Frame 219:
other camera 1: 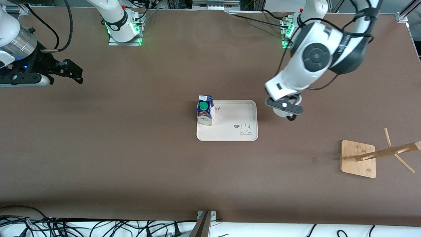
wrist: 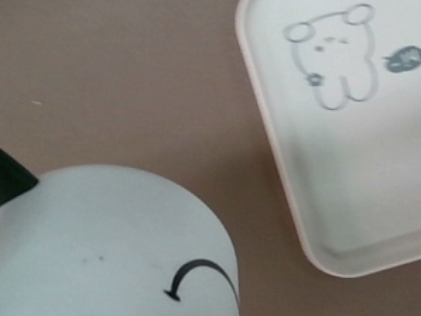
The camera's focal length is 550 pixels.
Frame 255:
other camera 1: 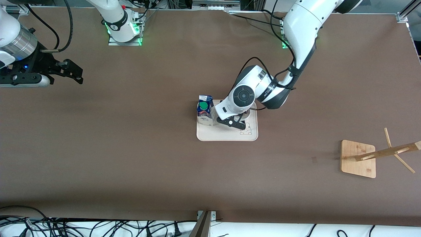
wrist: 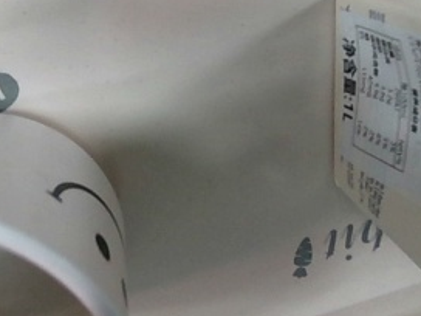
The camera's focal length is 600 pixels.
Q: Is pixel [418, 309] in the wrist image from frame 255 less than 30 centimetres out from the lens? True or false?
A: true
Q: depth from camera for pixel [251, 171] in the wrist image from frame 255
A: 21.6 centimetres or so.
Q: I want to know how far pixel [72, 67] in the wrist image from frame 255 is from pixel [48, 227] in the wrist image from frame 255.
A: Around 7.6 centimetres, point to point.
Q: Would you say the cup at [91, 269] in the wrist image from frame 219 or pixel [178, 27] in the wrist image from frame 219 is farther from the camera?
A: pixel [178, 27] in the wrist image from frame 219
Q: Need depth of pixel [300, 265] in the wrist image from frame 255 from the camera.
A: 23.4 centimetres.
